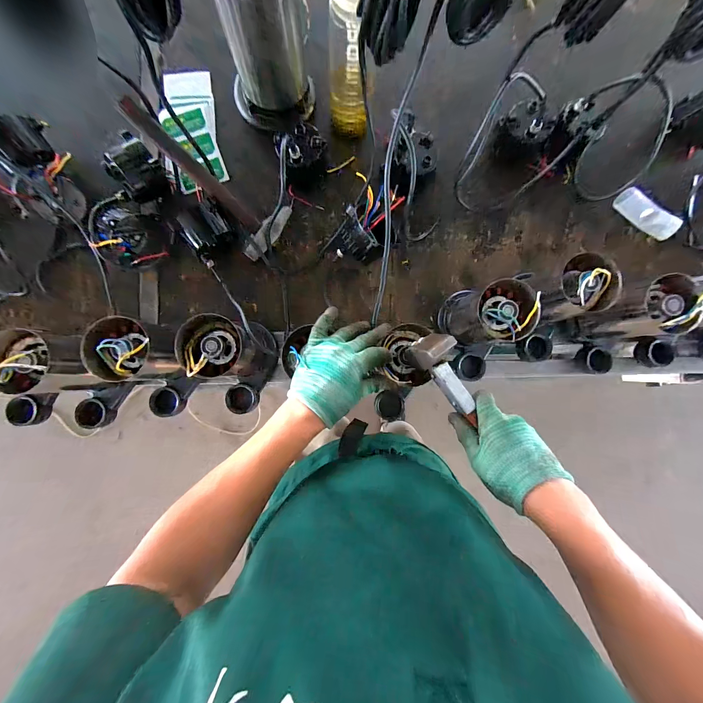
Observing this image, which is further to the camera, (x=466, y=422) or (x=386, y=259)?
(x=386, y=259)

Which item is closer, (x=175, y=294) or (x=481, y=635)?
(x=481, y=635)

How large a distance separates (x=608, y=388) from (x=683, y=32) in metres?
2.182

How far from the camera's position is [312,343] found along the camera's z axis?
41.0cm

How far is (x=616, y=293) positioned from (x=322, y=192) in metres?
0.532

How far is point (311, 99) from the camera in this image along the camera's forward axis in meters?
0.593

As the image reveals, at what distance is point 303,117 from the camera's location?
57.8cm

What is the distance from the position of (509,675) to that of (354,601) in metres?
0.093

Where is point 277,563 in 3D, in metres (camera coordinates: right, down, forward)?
(-0.058, 0.165, 0.236)

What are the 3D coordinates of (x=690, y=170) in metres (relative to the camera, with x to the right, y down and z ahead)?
(0.715, -0.382, 0.644)

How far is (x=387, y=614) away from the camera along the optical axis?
196mm

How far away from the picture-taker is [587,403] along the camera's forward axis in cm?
205.6

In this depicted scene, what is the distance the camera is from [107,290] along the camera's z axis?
1.780 ft

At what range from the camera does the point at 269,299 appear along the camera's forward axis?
1.941ft

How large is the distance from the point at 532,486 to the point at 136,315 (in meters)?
0.701

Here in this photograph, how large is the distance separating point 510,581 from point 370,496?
137 mm

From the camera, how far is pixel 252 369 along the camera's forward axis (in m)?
0.567

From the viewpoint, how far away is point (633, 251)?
0.629 meters

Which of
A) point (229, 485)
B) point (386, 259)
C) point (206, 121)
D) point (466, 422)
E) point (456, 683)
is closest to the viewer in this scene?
point (456, 683)

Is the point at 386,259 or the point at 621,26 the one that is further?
the point at 621,26

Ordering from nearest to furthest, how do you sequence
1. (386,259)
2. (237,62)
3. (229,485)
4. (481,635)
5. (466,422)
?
(481,635) < (229,485) < (466,422) < (386,259) < (237,62)

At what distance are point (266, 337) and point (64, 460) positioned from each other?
60.55 inches

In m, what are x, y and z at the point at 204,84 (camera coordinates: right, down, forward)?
(-0.298, -0.539, 0.613)
